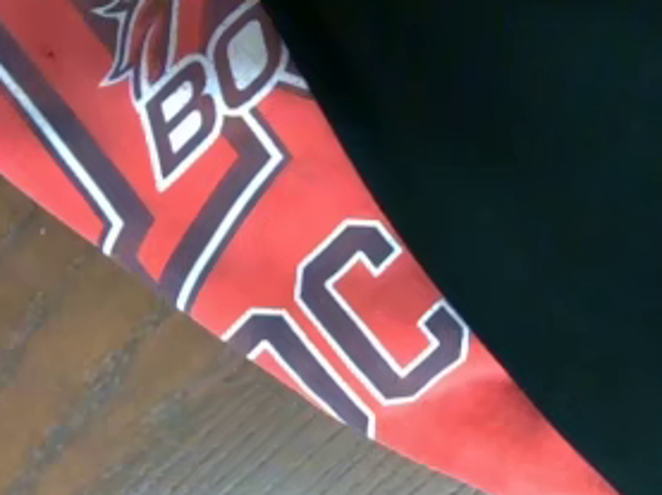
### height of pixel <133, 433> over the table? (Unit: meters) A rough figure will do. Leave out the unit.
0.00

